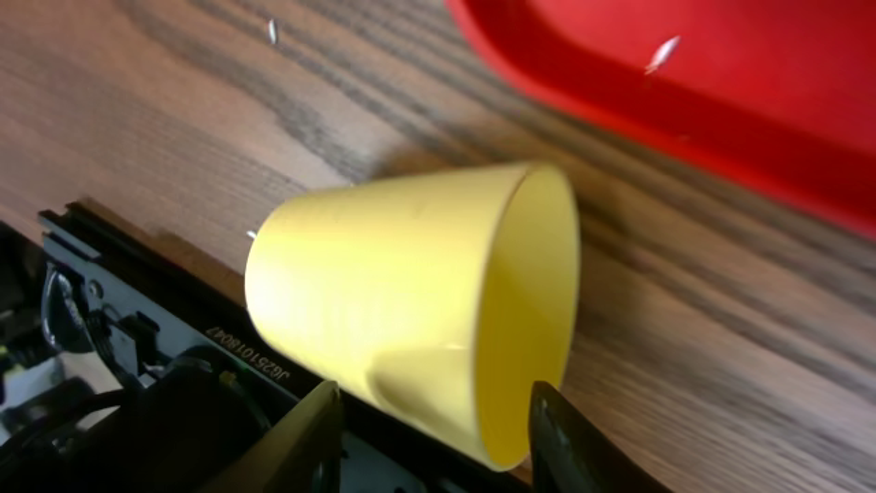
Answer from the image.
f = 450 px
**Identify the one nearer the gripper fingertips: the small yellow plastic cup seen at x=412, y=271 or the red serving tray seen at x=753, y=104.**
the small yellow plastic cup

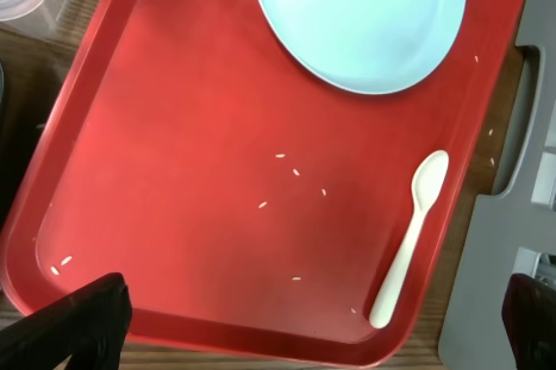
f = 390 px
**Identify the one nearer the gripper fingertips: the red tray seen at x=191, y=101 or the white spoon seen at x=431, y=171.**
the red tray

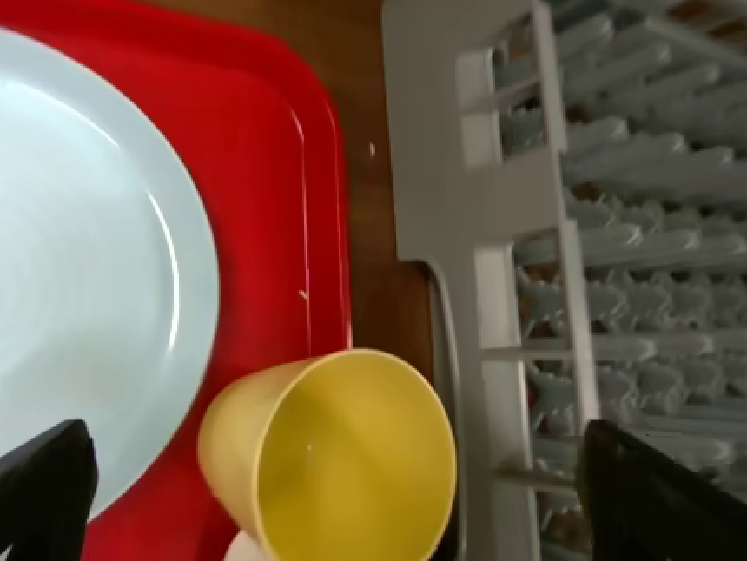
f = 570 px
**Identify the one nearer the gripper fingertips: the red serving tray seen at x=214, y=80 or the small yellow plastic cup.**
the small yellow plastic cup

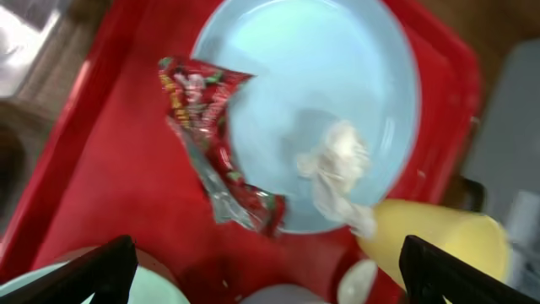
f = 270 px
**Identify the one nearer the gripper fingertips: the red wrapper or the small yellow plastic cup.**
the red wrapper

